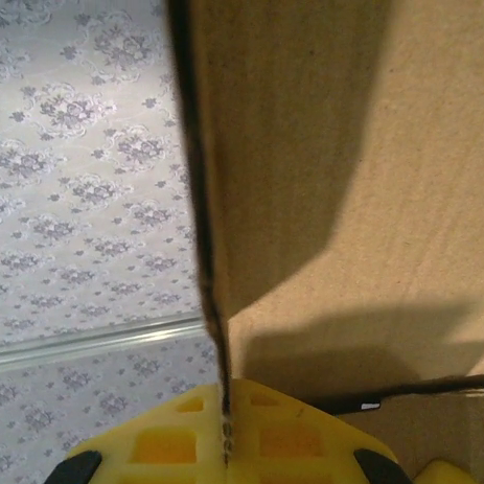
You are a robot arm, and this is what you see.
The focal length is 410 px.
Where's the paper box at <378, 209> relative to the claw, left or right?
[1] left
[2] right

2

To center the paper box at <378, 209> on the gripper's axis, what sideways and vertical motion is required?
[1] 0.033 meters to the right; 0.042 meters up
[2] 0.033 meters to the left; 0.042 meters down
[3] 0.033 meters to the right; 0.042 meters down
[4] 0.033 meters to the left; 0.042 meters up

1

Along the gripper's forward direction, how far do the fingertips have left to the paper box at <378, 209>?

0.015 meters

